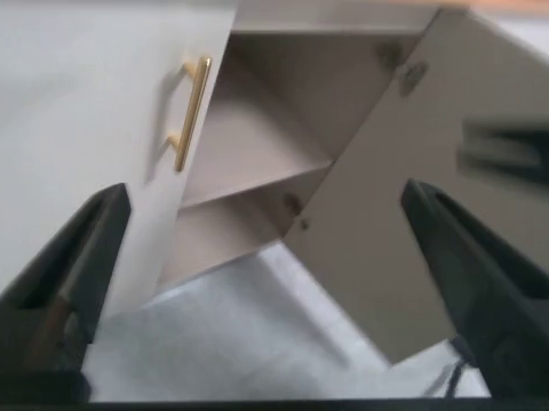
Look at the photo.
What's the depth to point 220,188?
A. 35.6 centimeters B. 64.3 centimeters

B. 64.3 centimeters

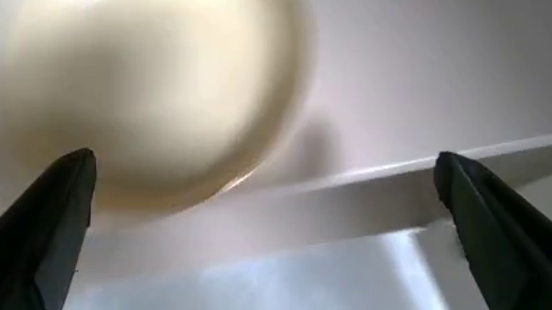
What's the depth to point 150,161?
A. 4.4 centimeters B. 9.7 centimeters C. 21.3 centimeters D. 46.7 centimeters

C. 21.3 centimeters

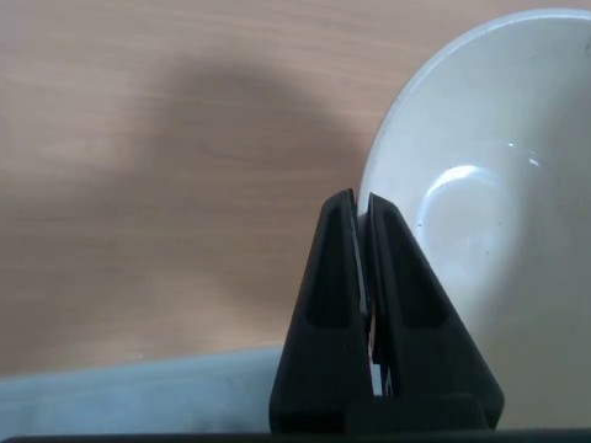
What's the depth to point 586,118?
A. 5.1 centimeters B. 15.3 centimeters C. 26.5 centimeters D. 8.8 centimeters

B. 15.3 centimeters

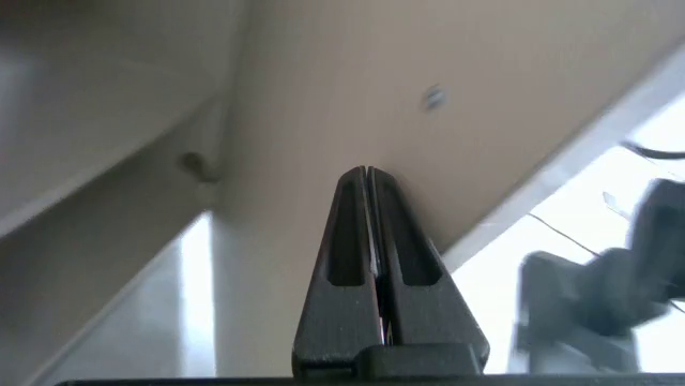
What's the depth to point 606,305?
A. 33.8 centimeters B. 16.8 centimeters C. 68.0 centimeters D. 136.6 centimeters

A. 33.8 centimeters

